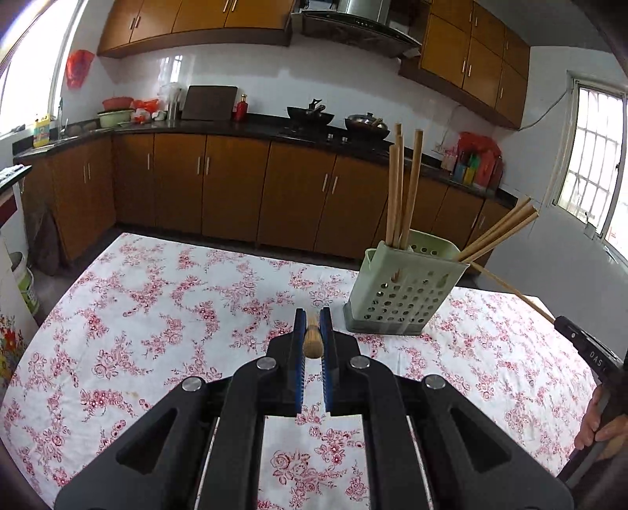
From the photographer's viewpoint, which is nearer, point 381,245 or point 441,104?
point 381,245

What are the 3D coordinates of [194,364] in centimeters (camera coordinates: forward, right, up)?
(22.1, -12.9, -11.9)

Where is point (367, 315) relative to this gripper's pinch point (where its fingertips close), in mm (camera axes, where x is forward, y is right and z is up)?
(182, 72, -47)

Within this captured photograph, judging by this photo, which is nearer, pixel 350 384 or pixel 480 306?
pixel 350 384

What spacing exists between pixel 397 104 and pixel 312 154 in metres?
0.977

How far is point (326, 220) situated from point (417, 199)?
59.9 centimetres

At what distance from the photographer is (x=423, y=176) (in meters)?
1.338

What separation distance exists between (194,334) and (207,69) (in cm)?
198.4

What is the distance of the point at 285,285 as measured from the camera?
1.214 ft

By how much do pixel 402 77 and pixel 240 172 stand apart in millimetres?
1468

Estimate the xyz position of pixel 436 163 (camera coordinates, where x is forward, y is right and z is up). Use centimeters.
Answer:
(179.9, 106.8, 79.7)

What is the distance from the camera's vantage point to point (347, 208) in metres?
1.437

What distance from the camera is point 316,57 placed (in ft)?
4.460

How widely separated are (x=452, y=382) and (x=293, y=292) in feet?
0.894

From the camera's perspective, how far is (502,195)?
156.0cm

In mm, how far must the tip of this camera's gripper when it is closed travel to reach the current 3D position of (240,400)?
76

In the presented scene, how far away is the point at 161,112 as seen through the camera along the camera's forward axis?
1369mm

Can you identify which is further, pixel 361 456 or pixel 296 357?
pixel 361 456

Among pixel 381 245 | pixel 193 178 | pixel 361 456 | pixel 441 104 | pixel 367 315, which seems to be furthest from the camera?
pixel 441 104

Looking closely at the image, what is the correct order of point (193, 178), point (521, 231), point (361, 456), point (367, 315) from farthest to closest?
point (521, 231)
point (193, 178)
point (367, 315)
point (361, 456)

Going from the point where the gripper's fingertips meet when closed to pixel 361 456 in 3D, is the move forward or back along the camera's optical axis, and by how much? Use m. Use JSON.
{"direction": "forward", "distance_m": 0.040}

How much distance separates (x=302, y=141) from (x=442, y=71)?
1.139 m

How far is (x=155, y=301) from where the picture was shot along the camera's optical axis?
0.275 meters

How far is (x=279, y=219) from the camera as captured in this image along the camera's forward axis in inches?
57.40

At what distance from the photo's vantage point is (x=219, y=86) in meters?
1.384

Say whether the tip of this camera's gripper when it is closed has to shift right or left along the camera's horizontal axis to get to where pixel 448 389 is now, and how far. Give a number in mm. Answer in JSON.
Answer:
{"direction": "right", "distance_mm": 42}

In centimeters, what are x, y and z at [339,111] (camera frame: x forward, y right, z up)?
(159.4, 19.5, 108.2)
